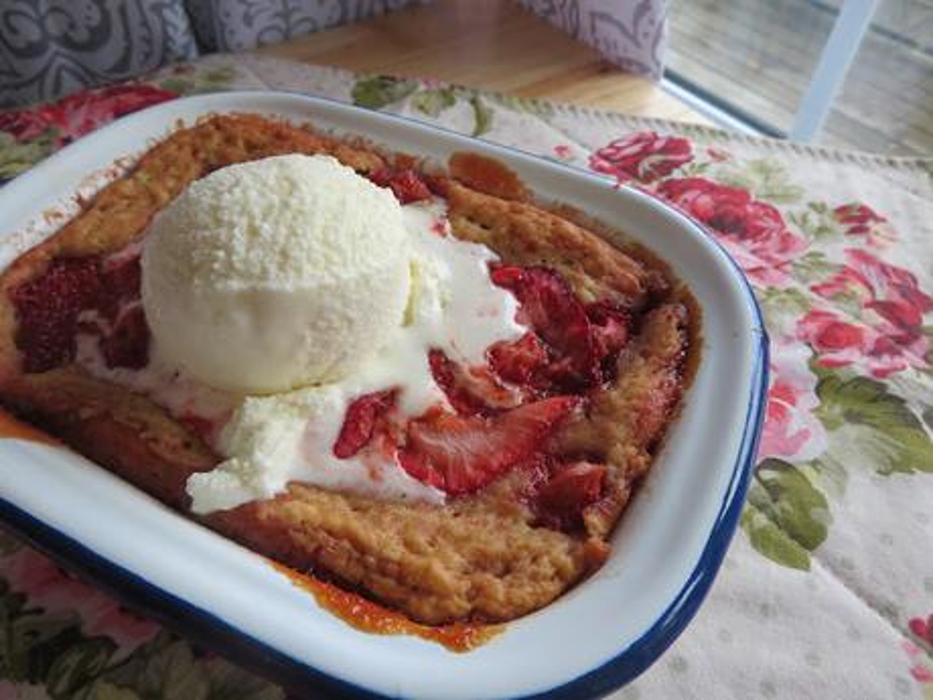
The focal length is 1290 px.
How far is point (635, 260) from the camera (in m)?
0.28
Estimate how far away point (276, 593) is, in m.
0.22
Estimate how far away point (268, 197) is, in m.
0.26
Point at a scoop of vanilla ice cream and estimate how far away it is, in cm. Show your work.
Pixel: (276, 274)
Edge pixels: (145, 309), (406, 238)
Apparent size = √((406 − 145)² + (309 − 238)²) = 270 px
Real size ≈ 5.4 cm
Depth = focal length × real size ÷ apparent size = 1290 × 5.4 ÷ 270 = 25.8 cm
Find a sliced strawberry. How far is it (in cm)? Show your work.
Pixel: (479, 443)
Edge pixels: (402, 465), (577, 404)
Apparent size = √((577 − 402)² + (465 − 404)²) = 185 px
Real size ≈ 3.6 cm
Depth = focal length × real size ÷ apparent size = 1290 × 3.6 ÷ 185 = 25.1 cm
